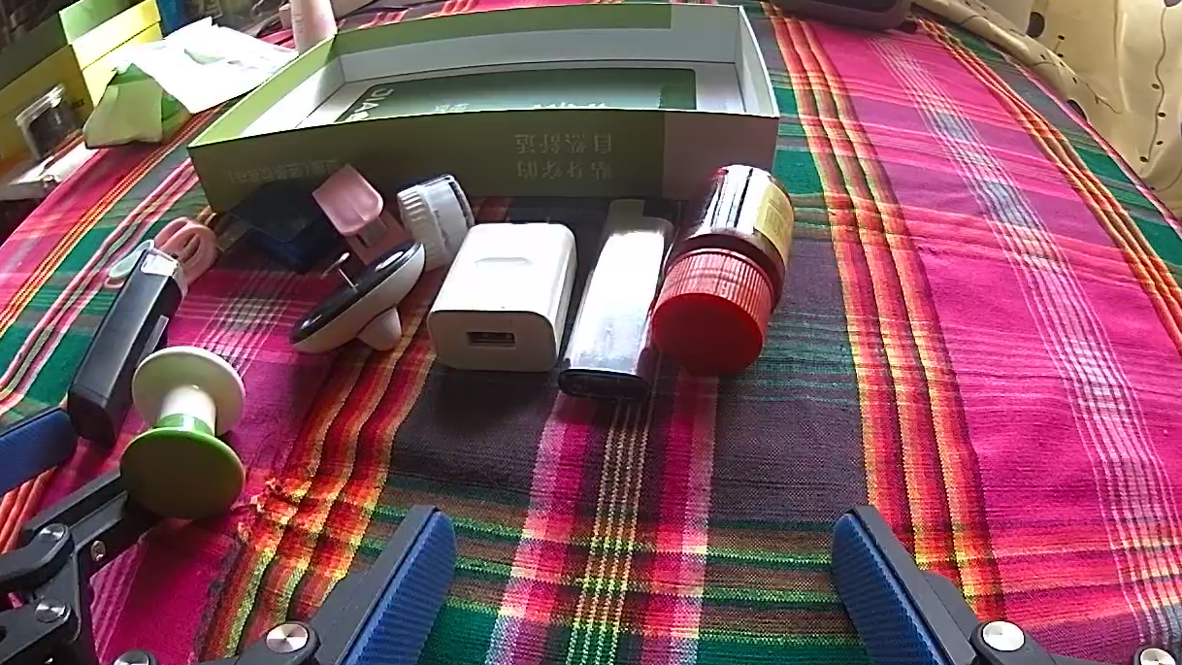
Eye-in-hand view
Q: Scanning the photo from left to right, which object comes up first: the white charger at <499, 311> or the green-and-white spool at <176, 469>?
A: the green-and-white spool
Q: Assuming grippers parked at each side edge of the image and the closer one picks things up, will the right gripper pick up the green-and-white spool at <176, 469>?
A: no
